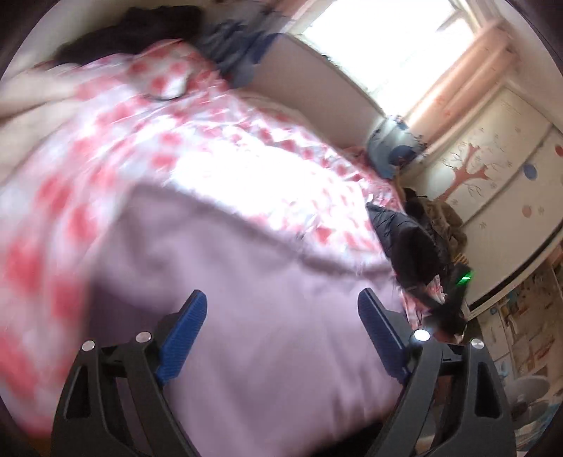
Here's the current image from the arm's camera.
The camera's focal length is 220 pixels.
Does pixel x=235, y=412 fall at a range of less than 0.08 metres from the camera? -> no
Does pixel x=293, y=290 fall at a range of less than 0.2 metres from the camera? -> no
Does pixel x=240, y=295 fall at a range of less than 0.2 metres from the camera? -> no
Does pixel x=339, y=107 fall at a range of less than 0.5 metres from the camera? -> no
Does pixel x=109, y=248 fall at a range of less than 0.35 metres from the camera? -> yes
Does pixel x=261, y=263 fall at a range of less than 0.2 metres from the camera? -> no
